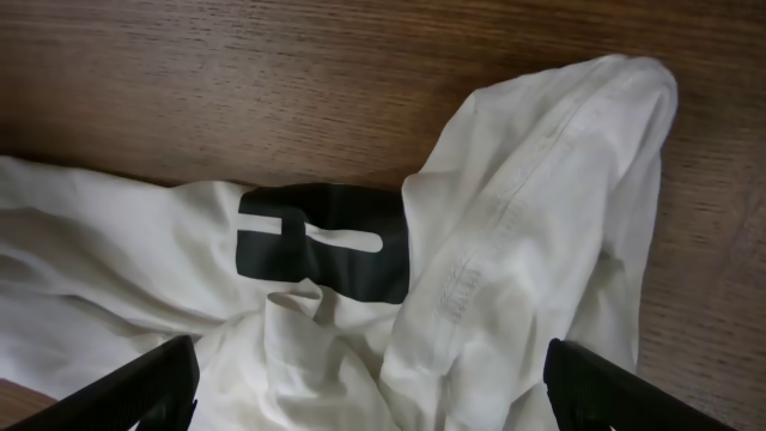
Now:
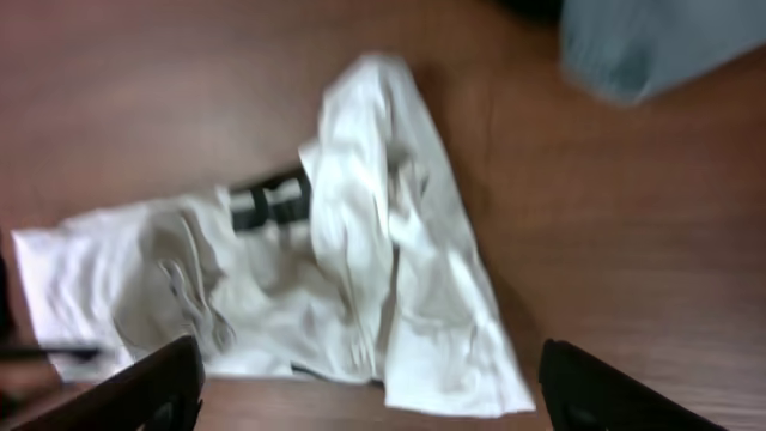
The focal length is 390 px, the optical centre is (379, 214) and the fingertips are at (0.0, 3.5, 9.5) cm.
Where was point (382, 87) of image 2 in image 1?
[643, 130]
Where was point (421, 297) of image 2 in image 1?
out of view
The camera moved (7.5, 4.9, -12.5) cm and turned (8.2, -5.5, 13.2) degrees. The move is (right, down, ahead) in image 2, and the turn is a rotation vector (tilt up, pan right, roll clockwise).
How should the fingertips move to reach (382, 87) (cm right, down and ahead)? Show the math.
Match in image 1: (643, 130)
Lens distortion: small
Without the rotation = (643, 130) rotated by (-8.2, 5.5, -13.2) degrees = (670, 119)
Disparity in x = 670 - 382 = 288 px
Pixels from centre = 670 - 379 = 291 px
Depth = (focal length · move right - pixels from centre · move ahead) / disparity = (390 · 7.5 - 291 · (-12.5)) / 288 = (2925 - (-3637.5)) / 288 = 6562.5 / 288 = 22.8 cm
Right of the camera = (x - centre x) · depth / focal length = (382 - 379) · 22.8 / 390 = 0.2 cm
Down from the camera = (y - centre y) · depth / focal length = (87 - 214) · 22.8 / 390 = -7.4 cm
Offset = (right, down, depth) - fingertips = (0.2, -7.4, 22.8) - (0.0, 3.5, 9.5) = (0.2, -10.9, 13.3) cm
Between the fingers? no
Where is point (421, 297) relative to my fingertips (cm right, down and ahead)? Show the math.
Match in image 1: out of view, so can't triangulate
Depth by eye ≈ 24.6 cm
Right of the camera = (x - centre x) · depth / focal length = (421 - 379) · 24.6 / 390 = 2.6 cm
Down from the camera = (y - centre y) · depth / focal length = (297 - 214) · 24.6 / 390 = 5.2 cm
Offset = (right, down, depth) - fingertips = (2.6, 5.2, 24.6) - (0.0, 3.5, 9.5) = (2.6, 1.7, 15.1) cm
Between the fingers? no
